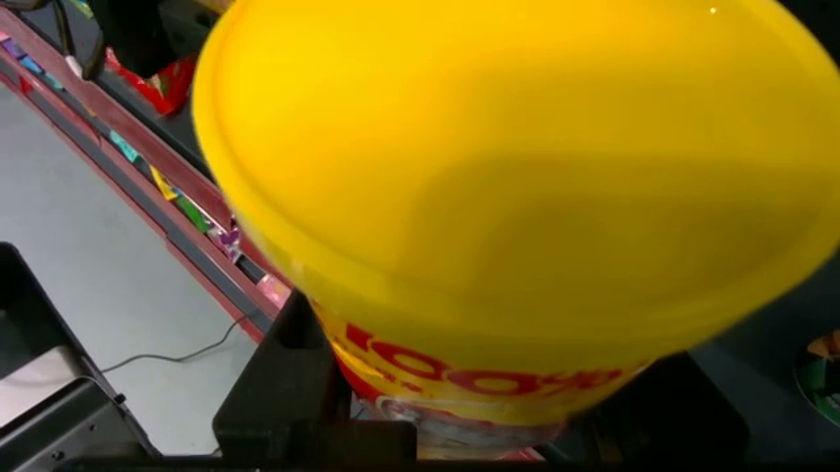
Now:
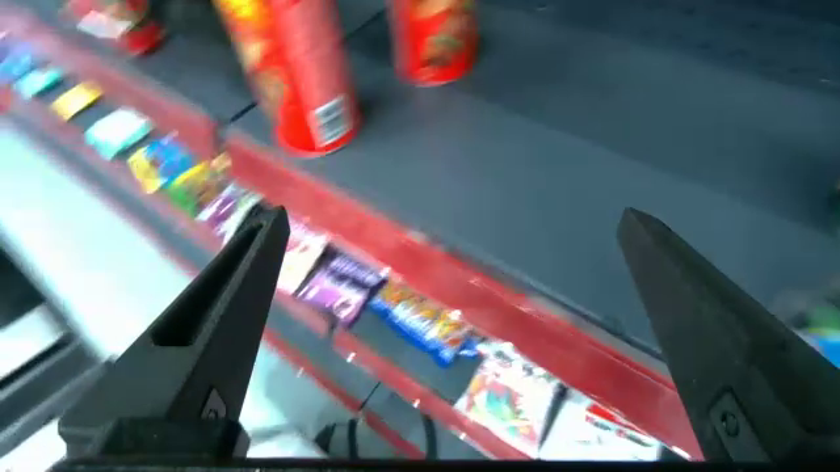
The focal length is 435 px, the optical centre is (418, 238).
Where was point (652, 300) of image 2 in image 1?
on the gripper
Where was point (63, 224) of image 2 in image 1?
[77, 211]
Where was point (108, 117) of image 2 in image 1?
hidden
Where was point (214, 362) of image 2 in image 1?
on the gripper
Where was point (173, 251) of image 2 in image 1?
[182, 249]
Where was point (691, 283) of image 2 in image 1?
on the gripper
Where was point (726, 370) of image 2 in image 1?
on the gripper
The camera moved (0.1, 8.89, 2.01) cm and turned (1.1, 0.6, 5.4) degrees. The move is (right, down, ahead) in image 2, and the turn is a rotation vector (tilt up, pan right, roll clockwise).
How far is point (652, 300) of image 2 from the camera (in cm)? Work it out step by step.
Match in image 1: it moves with the camera, so can't triangulate
Estimated depth ≈ 10.8 cm
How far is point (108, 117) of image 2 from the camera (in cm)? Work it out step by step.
Match in image 1: hidden, so can't triangulate
Estimated depth ≈ 101.9 cm
